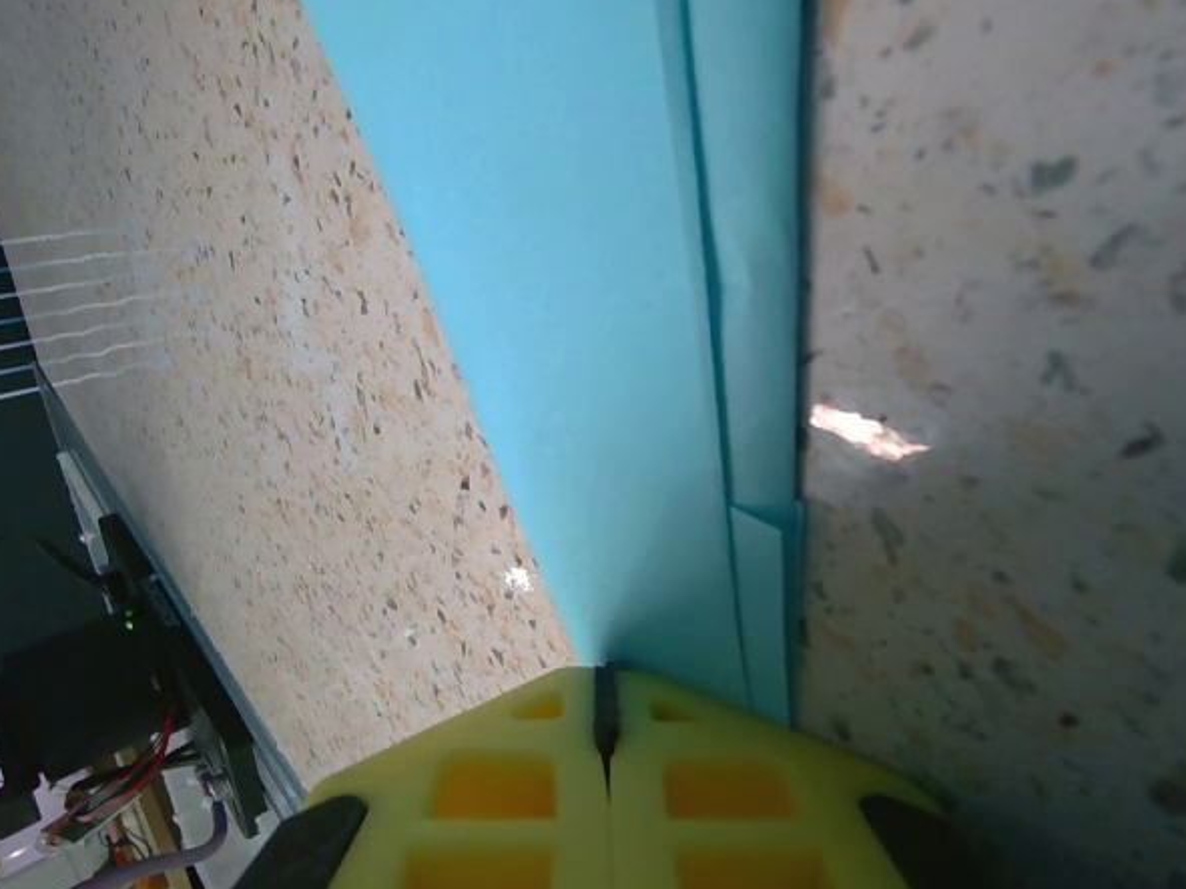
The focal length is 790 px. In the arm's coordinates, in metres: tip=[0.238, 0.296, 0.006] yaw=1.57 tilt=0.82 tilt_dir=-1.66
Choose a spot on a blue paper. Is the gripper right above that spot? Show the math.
Blue paper: at (572, 101)
Spot straight below the gripper: (628, 700)
Error right in the image ≈ -0.003 m
Error up in the image ≈ 0.067 m
Image right, in the arm's axes = (cos(yaw), sin(yaw)) = (cos(1.57), sin(1.57)) = (0.001, 1.000)
Image up, in the arm's axes = (-sin(yaw), cos(yaw)) = (-1.000, 0.001)
Move = error right × image right + error up × image up = -0.003 × (0.001, 1.000) + 0.067 × (-1.000, 0.001) = (-0.067, -0.003) m
New position = tip + move = (0.238, 0.296) + (-0.067, -0.003) = (0.171, 0.293) m
Distance to move = √((-0.067)² + (-0.003)²) = 0.067 m
Lined up (within 0.02 m)? 0.067 ≥ 0.02, so no
